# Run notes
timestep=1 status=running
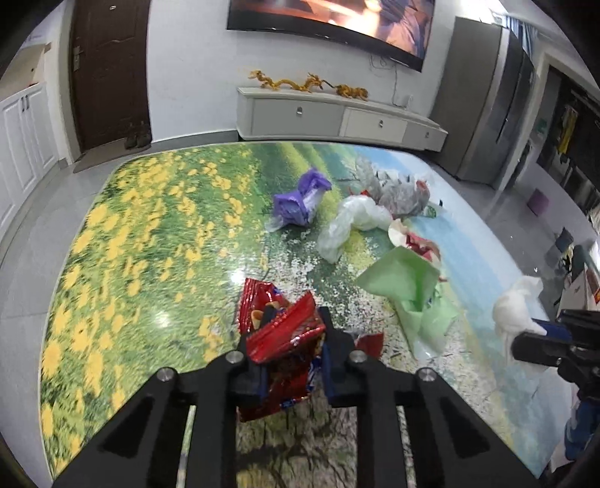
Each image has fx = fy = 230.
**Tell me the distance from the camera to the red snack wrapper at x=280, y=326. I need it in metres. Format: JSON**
{"result_m": 0.095}

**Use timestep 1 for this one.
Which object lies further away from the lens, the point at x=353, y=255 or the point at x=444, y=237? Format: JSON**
{"result": "point at x=444, y=237"}

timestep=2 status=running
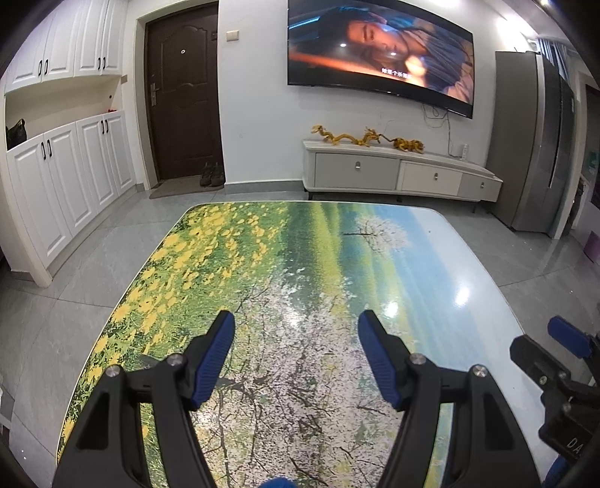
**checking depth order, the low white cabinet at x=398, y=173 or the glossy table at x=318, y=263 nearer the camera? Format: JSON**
{"result": "glossy table"}

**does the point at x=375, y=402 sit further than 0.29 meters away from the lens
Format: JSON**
{"result": false}

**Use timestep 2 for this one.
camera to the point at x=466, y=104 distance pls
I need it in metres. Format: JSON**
{"result_m": 1.219}

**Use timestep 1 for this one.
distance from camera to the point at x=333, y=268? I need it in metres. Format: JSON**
{"result_m": 0.189}

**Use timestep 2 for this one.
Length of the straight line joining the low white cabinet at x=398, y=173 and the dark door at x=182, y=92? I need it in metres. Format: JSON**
{"result_m": 2.147}

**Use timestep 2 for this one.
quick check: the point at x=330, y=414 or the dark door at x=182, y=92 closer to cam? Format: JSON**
{"result": "point at x=330, y=414"}

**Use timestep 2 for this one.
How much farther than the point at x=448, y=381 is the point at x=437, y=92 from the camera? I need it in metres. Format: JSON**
{"result_m": 1.134}

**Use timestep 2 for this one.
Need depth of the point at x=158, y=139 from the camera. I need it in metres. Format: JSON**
{"result_m": 1.945}

